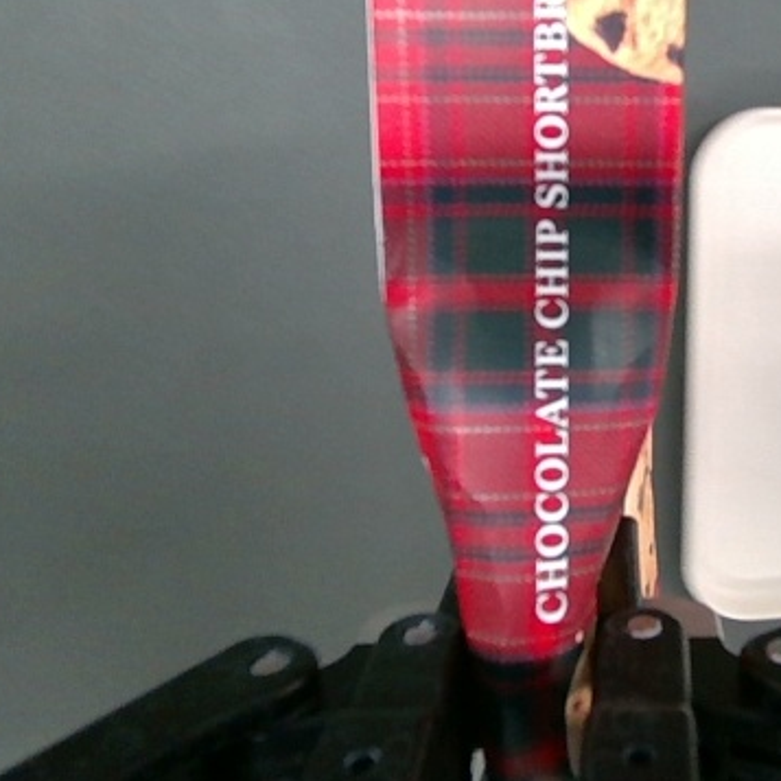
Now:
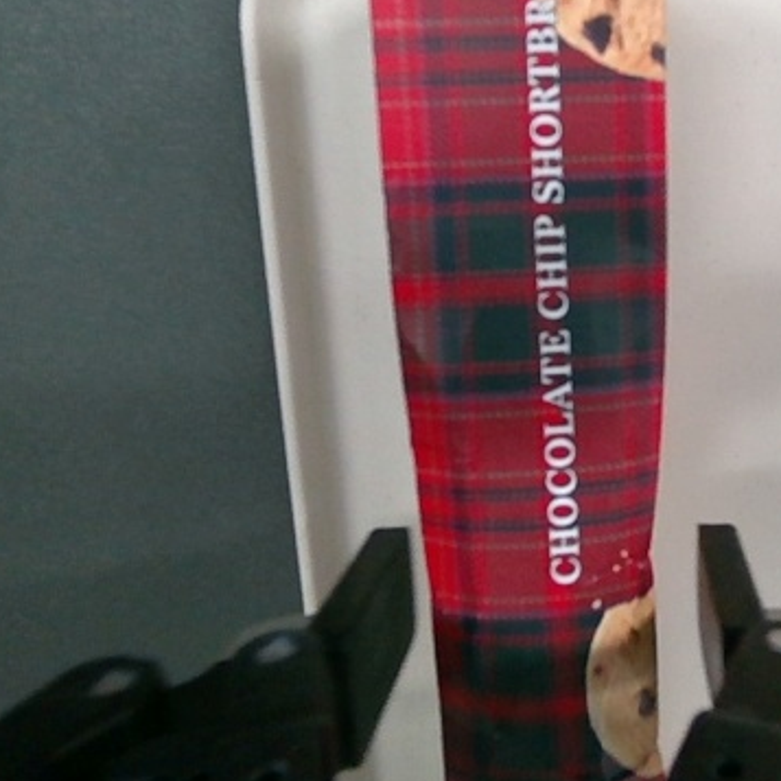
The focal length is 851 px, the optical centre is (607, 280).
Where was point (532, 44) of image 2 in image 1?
moved
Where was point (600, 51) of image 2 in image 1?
moved
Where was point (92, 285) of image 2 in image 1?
hidden
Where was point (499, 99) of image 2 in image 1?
moved
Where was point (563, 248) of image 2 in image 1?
moved
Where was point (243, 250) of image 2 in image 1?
[681, 284]
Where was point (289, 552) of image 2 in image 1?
[686, 427]
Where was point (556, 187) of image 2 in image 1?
moved
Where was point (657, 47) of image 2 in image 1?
moved
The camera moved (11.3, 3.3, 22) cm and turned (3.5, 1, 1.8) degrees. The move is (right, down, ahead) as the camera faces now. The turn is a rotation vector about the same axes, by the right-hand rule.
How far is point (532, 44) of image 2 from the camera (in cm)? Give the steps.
In image 1: it moved, so can't triangulate
Depth by eye ~ 11.4 cm
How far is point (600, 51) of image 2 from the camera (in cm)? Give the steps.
In image 1: it moved, so can't triangulate
Depth by eye ~ 11.5 cm
